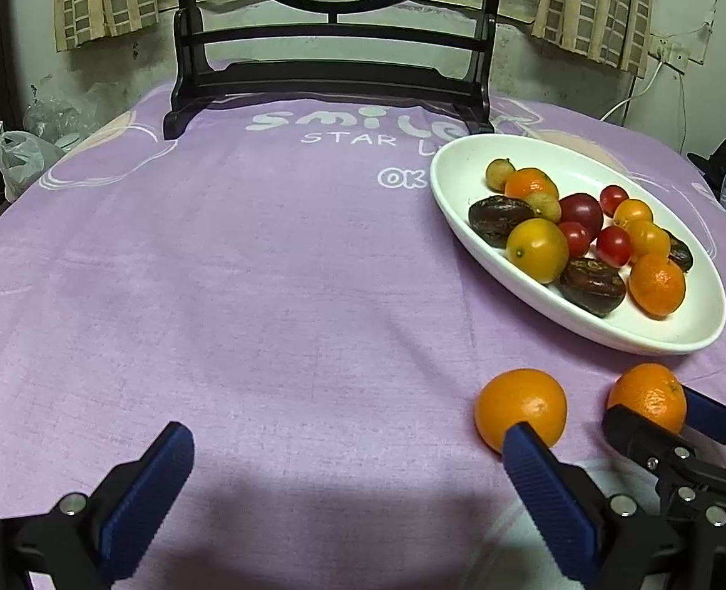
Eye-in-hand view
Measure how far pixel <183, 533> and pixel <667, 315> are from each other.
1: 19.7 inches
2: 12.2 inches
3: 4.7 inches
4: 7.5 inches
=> 2
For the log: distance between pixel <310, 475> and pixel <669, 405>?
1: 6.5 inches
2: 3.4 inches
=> 1
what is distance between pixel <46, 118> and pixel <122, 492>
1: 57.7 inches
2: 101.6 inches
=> 1
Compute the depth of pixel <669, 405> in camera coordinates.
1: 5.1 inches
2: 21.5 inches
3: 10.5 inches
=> 1
